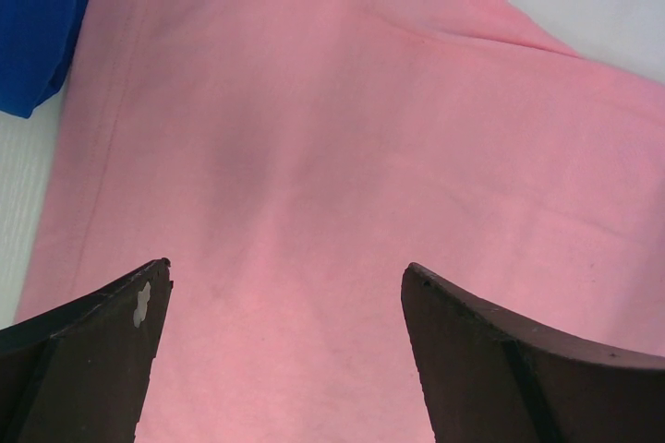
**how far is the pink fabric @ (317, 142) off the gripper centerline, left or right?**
Should be 1.9 centimetres right.

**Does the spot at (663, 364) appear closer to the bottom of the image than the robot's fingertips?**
Yes.

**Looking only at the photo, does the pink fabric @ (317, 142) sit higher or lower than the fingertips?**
In the photo, the pink fabric @ (317, 142) appears higher than the fingertips.

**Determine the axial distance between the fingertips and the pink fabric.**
It's 9.2 centimetres.

